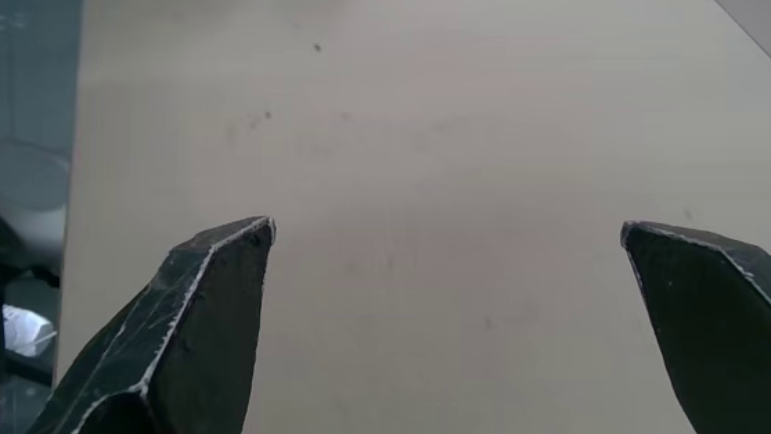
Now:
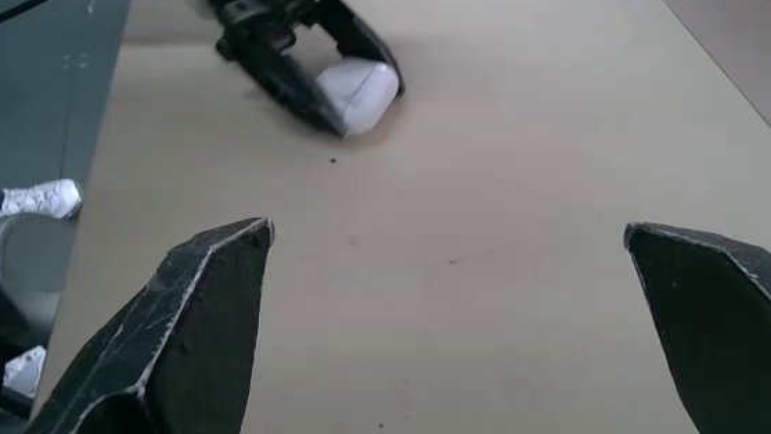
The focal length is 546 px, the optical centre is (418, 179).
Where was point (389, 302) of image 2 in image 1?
[387, 161]
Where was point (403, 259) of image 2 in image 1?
[395, 126]
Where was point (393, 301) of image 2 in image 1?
[391, 160]
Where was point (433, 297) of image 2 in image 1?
[427, 155]
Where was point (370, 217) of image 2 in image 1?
[360, 93]
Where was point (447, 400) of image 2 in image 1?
[449, 234]
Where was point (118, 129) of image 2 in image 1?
[101, 30]
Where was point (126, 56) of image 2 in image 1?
out of view
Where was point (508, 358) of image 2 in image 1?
[500, 198]
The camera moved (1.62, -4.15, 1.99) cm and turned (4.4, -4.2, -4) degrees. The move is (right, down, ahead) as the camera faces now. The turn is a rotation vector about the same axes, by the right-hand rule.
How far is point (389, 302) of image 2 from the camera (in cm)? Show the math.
Match in image 1: (387, 161)
Lens distortion: small
Corrected for the turn = (387, 161) rotated by (-4.4, 4.2, 4) degrees = (427, 202)
Disparity in y = 202 − 302 = -100 px
Pixels from centre = 202 − 179 = 23 px
Depth = (focal length × move down − pixels from centre × move ahead) ÷ disparity = (546 × (-4.15) − 23 × 1.99) ÷ (-100) = (-2265.9 − 45.77) ÷ (-100) = -2311.67 ÷ (-100) = 23.1 cm
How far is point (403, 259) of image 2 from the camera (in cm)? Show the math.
Match in image 1: (395, 126)
Lens distortion: small
Corrected for the turn = (395, 126) rotated by (-4.4, 4.2, 4) degrees = (437, 168)
Disparity in y = 168 − 259 = -91 px
Pixels from centre = 168 − 179 = -11 px
Depth = (focal length × move down − pixels from centre × move ahead) ÷ disparity = (546 × (-4.15) − (-11) × 1.99) ÷ (-91) = (-2265.9 − (-21.89)) ÷ (-91) = -2244.01 ÷ (-91) = 24.7 cm
